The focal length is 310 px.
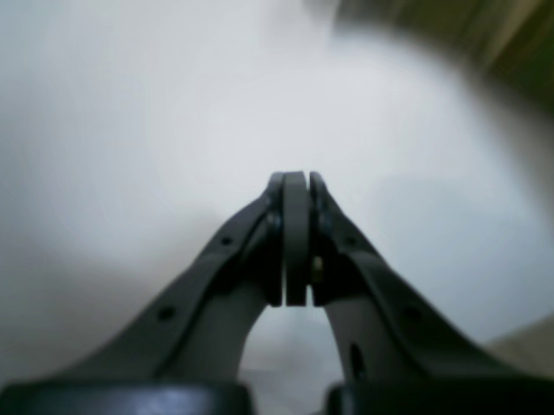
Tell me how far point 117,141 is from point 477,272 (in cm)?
23.9

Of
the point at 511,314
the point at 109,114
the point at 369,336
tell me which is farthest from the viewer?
the point at 109,114

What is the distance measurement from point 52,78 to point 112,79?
0.060 meters

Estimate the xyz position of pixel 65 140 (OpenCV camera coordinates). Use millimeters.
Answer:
(-159, -51, 244)

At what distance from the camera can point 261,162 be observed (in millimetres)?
187

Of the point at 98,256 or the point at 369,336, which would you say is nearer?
the point at 369,336

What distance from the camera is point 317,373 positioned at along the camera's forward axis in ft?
0.607

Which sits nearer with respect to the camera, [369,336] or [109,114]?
[369,336]

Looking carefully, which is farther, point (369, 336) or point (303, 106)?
point (303, 106)

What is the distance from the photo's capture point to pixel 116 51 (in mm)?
220

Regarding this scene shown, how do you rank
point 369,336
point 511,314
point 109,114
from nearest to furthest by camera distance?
point 369,336 → point 511,314 → point 109,114

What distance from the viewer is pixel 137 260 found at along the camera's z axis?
8.85 inches

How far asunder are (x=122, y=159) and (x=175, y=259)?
80 millimetres

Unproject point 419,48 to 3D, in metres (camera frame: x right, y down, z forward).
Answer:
(0.072, -0.080, 0.155)

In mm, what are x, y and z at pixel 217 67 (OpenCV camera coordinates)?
(-36, -85, 193)

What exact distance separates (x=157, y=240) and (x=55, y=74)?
0.150 metres

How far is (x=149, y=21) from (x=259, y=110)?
0.099 metres

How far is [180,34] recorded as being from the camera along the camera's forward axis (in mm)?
201

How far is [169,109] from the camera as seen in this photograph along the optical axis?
0.682ft

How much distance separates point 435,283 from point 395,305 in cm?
11.6

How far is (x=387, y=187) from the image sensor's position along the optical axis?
16.4cm

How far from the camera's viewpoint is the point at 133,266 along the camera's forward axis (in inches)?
8.93

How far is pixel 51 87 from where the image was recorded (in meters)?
0.245
